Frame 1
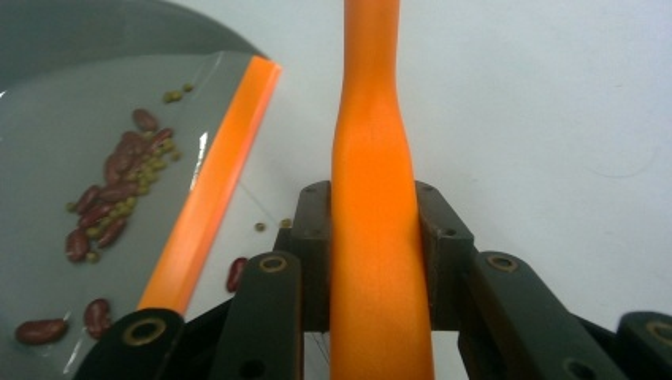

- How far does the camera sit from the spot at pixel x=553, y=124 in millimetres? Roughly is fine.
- About 187 millimeters
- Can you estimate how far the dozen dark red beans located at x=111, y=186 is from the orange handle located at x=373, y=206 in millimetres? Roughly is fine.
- About 145 millimeters
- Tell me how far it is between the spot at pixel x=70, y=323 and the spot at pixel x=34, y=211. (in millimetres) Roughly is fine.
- About 60 millimeters
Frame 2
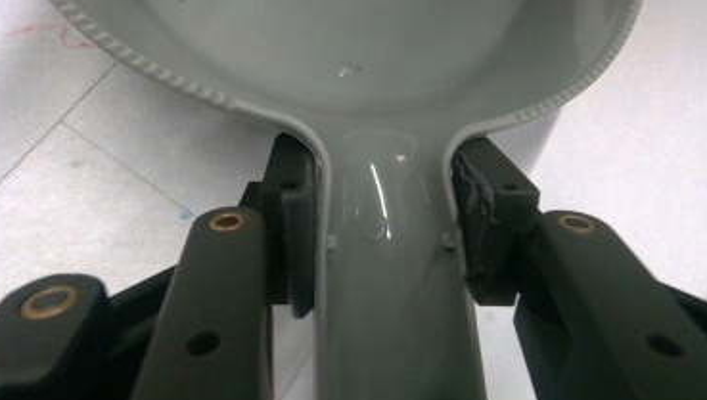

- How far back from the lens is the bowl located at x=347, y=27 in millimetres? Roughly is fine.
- About 126 millimeters
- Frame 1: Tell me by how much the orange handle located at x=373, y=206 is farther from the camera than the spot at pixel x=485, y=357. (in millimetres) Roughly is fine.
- About 23 millimeters
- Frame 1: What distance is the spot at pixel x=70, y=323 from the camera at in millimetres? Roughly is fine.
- About 142 millimeters
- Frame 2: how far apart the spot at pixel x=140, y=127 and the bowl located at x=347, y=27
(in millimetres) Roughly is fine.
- About 67 millimeters
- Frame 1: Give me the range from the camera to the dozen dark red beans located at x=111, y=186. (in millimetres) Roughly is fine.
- About 169 millimeters
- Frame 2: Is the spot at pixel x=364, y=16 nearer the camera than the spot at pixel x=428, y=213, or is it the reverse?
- The spot at pixel x=428, y=213
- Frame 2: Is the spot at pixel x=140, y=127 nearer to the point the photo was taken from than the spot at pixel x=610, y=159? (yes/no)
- Yes
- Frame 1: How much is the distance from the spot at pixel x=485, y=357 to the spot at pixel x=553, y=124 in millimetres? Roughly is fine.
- About 166 millimeters
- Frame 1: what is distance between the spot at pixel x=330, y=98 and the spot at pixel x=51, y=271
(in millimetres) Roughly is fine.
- About 156 millimeters
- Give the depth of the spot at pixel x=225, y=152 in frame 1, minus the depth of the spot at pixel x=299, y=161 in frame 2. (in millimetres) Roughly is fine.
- 79 millimeters
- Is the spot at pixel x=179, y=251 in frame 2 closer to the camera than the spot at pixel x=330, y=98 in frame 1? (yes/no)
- Yes
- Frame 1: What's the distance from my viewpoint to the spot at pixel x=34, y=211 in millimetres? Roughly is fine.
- About 163 millimeters
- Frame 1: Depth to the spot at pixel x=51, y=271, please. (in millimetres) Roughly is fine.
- About 151 millimeters
